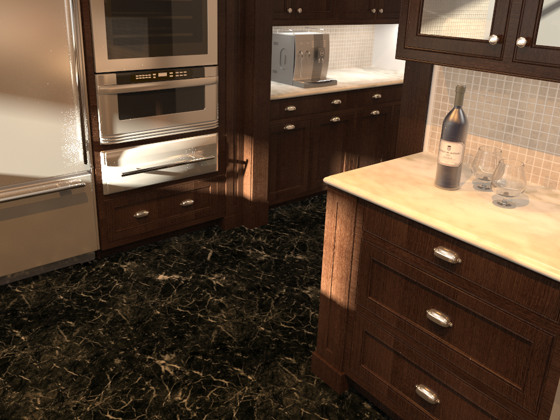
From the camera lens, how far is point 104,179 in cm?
292

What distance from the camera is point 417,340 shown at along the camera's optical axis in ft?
6.07

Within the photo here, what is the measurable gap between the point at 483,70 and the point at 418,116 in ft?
1.98

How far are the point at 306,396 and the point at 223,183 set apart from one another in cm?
165

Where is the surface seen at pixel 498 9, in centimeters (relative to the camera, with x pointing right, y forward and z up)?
(71, 164, 65)

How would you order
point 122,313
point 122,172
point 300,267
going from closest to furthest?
point 122,313 < point 122,172 < point 300,267

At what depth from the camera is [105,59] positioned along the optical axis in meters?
2.68

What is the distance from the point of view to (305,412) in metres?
2.13

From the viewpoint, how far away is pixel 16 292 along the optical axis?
282 centimetres

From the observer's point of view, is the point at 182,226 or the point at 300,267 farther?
the point at 182,226

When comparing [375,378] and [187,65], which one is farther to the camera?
[187,65]

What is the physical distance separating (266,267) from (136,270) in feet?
2.50

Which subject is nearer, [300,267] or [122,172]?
[122,172]

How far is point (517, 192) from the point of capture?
1714 mm

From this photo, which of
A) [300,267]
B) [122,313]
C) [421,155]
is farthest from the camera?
[300,267]

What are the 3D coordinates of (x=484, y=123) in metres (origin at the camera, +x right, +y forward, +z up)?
(0.83, 2.10, 0.35)

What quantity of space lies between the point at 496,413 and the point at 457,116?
0.96 metres

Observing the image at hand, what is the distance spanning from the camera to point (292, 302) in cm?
283

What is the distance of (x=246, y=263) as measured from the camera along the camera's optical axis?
3201mm

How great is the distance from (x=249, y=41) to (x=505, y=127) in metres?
1.72

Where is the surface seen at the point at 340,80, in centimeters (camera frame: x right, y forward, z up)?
(49, 413, 105)

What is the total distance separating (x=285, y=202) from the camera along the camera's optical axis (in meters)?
4.05

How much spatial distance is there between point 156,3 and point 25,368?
1911 mm
